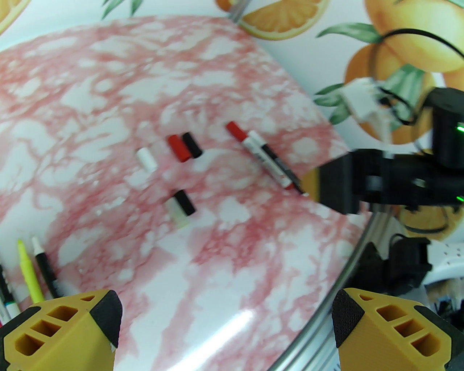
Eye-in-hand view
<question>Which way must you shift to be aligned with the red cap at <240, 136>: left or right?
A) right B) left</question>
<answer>A</answer>
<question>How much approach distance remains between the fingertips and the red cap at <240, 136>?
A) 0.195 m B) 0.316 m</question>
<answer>B</answer>
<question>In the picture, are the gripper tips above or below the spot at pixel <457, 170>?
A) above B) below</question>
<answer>B</answer>
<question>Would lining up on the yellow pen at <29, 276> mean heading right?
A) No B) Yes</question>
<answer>A</answer>
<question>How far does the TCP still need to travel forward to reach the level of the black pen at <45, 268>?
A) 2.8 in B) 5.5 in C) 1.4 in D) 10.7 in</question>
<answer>A</answer>
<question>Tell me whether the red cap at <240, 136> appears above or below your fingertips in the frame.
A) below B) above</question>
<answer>B</answer>
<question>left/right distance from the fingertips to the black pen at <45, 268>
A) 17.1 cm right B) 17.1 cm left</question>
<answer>B</answer>
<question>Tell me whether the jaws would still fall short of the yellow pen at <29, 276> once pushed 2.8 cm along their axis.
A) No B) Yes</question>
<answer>B</answer>
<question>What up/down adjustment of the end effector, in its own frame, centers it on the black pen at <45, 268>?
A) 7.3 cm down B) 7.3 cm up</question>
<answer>A</answer>
